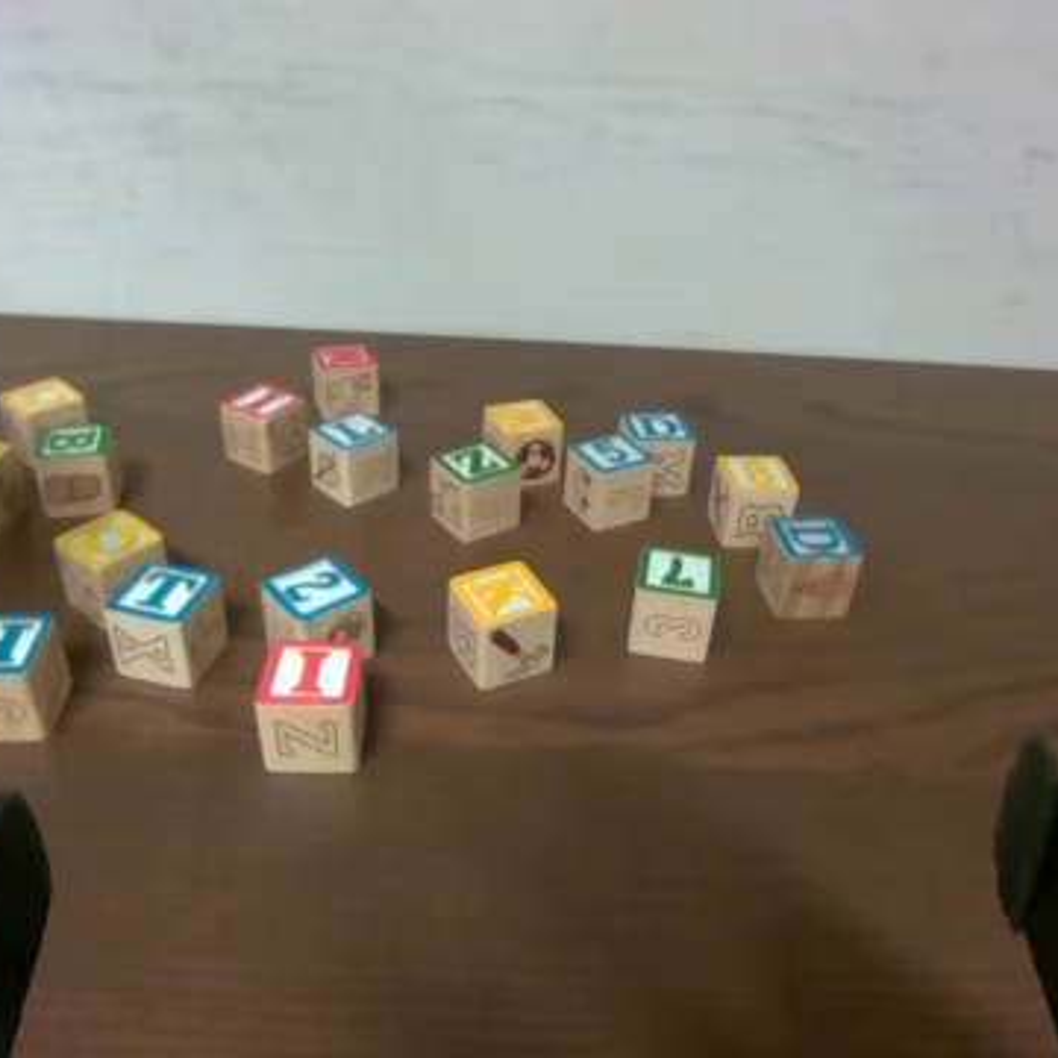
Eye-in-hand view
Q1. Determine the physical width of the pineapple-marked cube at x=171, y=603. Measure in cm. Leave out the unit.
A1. 3.9

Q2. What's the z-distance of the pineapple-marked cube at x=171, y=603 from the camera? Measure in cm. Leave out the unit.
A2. 32.5

